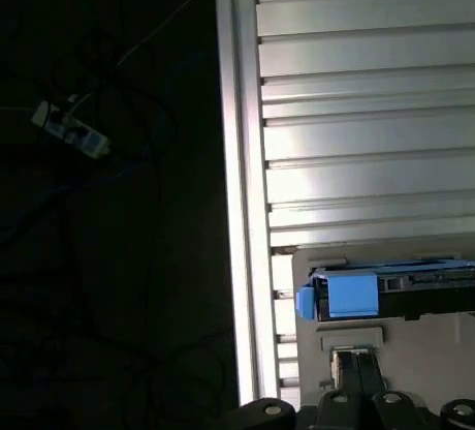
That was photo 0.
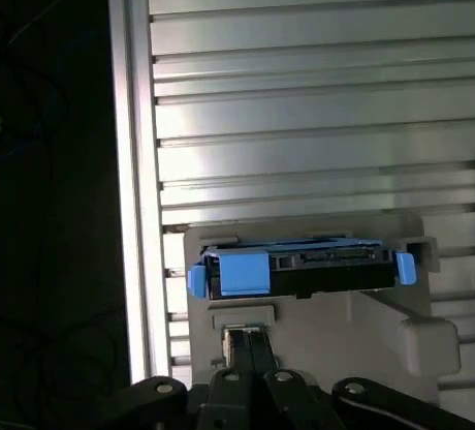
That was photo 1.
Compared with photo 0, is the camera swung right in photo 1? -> Yes
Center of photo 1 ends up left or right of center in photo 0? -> Right
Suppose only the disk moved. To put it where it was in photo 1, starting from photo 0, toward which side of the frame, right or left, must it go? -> Left
